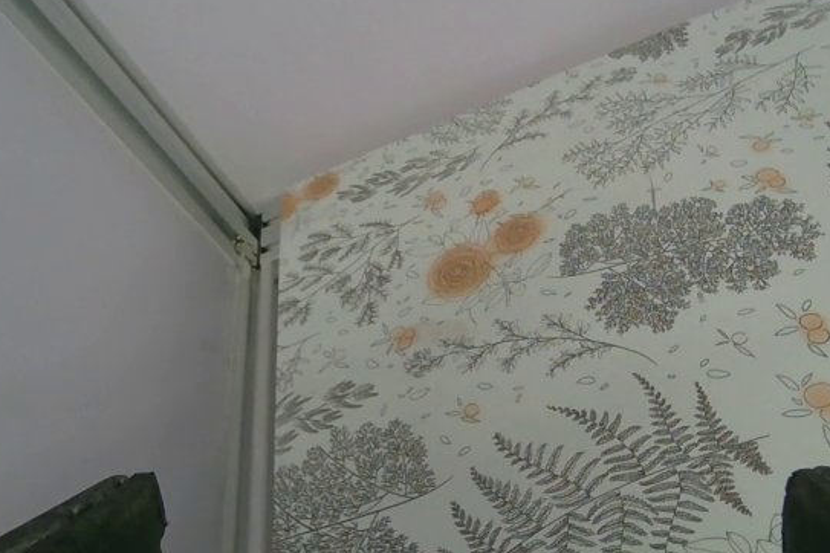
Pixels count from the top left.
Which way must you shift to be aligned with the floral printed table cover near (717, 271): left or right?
right
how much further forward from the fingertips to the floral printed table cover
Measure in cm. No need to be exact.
23
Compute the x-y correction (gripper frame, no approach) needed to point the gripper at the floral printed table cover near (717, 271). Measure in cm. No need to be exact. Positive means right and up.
(13, -7)
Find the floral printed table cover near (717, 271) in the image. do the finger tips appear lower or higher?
lower
